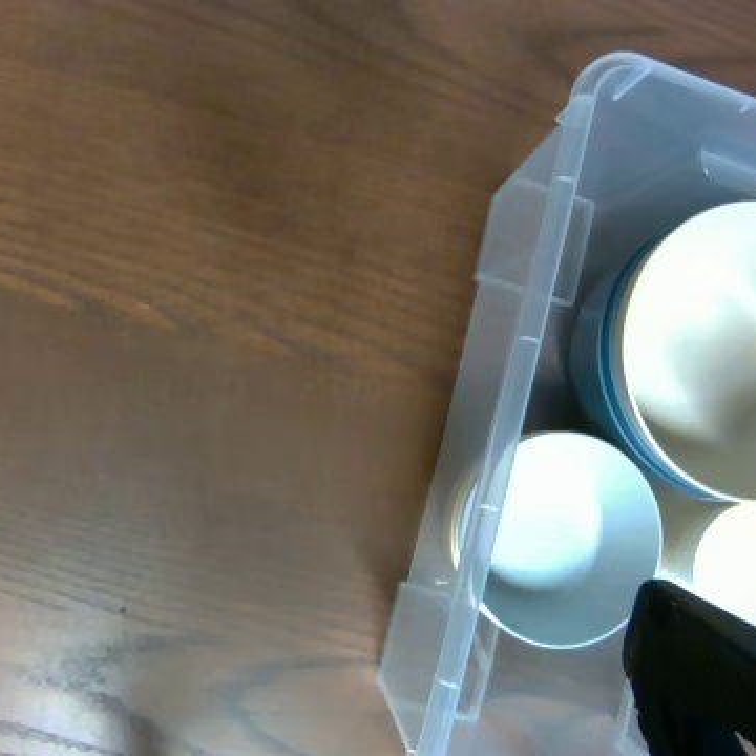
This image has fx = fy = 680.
Is the gripper going to be short of the white bowl @ column 752, row 318 even after moving 59 centimeters in the direction it points? Return a boolean.
=> False
Is the container @ column 668, row 145 beyond where the jaws end up after a 70 centimeters advance along their pointing direction? Return a boolean.
=> False
Estimate the sideways and vertical offset of the container @ column 668, row 145 from the gripper's line of sight.
=> 22.0 centimeters right and 2.2 centimeters up
What lateral offset separates the white bowl @ column 752, row 318 from the gripper's fingertips?
=> 28.8 centimeters right
